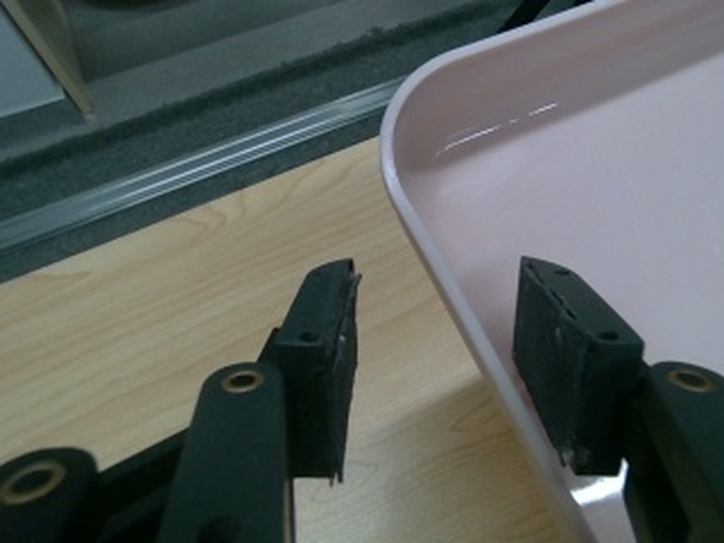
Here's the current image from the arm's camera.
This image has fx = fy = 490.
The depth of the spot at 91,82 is 136.2 cm.
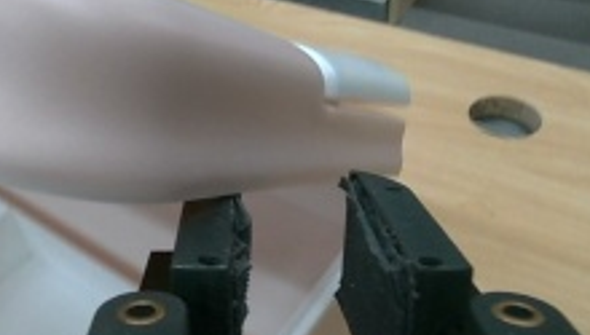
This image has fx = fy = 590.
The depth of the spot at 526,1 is 179.7 cm.
